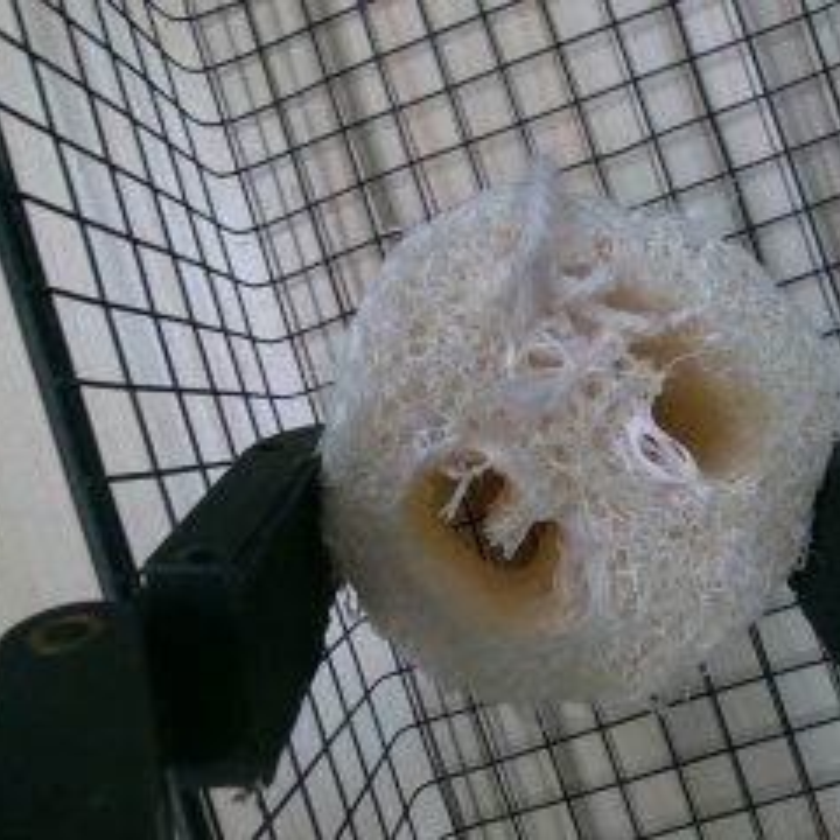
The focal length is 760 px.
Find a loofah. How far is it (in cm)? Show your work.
Pixel: (579, 435)
Opposite edges: (470, 692), (667, 217)
Apparent span = √((667 - 470)² + (692 - 217)²) = 514 px
Physical span ≈ 5.7 cm
Distance from the camera = focal length × physical span / apparent span = 760 × 5.7 / 514 = 8.4 cm
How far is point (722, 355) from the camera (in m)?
0.081
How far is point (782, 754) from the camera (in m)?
0.164
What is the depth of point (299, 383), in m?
0.175
